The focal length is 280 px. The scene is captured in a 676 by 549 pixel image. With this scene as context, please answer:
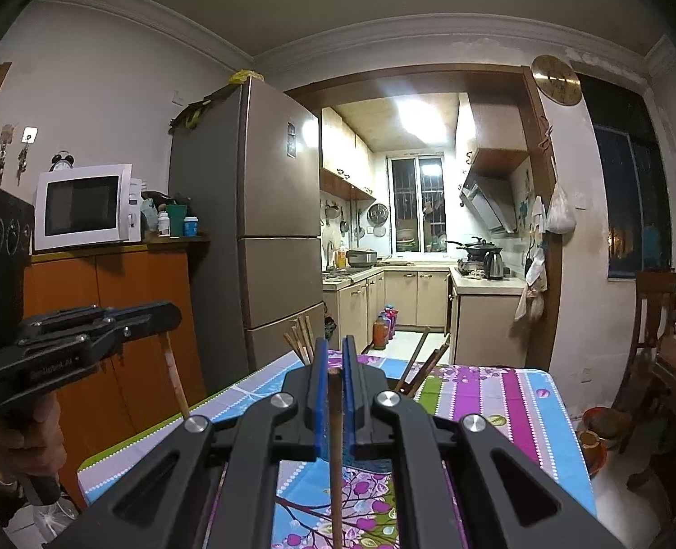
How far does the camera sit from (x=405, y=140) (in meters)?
3.049

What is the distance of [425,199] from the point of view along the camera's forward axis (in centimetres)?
349.5

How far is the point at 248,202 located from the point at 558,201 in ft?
4.811

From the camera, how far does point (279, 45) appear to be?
57.20 inches

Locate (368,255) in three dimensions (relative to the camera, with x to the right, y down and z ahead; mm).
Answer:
(348, -222, 3156)

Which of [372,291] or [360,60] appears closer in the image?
[360,60]

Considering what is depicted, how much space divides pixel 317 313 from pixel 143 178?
117.1 cm

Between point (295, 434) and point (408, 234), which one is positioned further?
point (408, 234)

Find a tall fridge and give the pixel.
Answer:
(253, 233)

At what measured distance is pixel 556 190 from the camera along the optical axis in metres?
1.053

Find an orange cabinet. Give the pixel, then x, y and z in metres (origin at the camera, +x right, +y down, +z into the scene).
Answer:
(150, 372), at (-0.695, 0.359, 0.804)

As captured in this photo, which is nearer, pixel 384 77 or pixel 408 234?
pixel 384 77

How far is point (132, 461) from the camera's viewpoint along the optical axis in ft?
0.971

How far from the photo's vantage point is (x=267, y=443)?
0.060 meters

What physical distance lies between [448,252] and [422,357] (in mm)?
1626

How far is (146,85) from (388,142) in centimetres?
285.9

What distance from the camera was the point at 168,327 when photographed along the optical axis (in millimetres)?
149

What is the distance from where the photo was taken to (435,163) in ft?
11.023

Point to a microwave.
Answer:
[84, 206]

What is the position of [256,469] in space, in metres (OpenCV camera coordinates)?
(-0.019, 0.044, 0.050)
